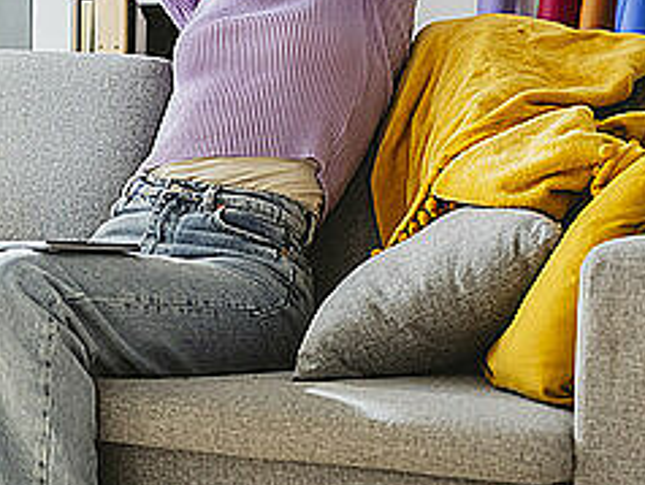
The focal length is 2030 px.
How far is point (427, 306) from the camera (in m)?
2.254
